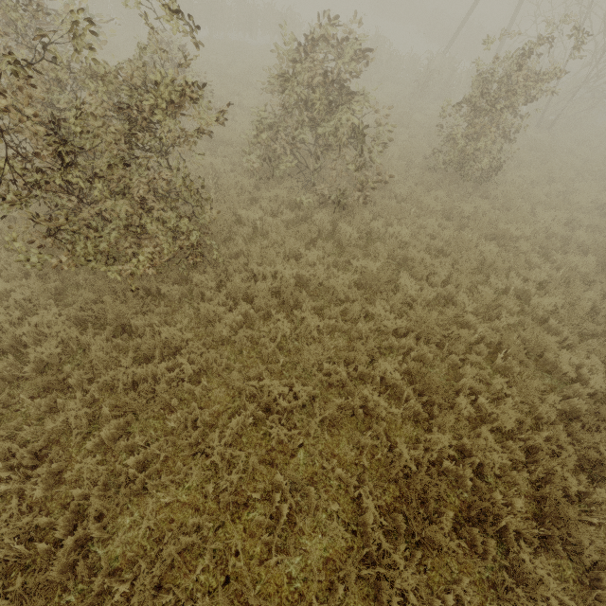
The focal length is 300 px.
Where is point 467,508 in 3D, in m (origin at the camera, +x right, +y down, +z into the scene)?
(2.38, 2.99, 4.40)

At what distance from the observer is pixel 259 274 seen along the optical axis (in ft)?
22.2

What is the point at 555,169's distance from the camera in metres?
11.8

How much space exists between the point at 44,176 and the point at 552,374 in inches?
351

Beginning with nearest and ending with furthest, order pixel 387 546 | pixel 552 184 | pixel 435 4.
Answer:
pixel 387 546
pixel 552 184
pixel 435 4

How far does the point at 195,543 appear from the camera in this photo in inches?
147

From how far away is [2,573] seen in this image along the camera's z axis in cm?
335

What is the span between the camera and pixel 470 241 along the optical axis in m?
8.33

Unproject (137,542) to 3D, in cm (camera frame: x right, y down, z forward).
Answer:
(-201, 291, 368)

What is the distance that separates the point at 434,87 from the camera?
1592cm

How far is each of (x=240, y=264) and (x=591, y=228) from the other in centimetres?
1029

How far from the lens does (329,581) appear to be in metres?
3.70

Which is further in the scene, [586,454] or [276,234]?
[276,234]

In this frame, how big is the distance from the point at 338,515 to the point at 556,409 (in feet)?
14.8

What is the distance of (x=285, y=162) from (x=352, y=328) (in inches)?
202

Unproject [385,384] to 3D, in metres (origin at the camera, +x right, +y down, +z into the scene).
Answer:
(1.47, 1.45, 5.38)

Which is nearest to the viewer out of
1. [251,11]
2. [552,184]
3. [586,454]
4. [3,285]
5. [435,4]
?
[586,454]

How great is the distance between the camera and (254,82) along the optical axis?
13414 millimetres

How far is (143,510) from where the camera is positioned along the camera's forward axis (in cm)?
376

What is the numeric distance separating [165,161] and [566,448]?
10998mm

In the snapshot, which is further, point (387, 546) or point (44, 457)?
point (44, 457)

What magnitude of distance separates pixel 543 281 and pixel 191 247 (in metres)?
8.42

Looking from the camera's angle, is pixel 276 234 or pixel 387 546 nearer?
pixel 387 546
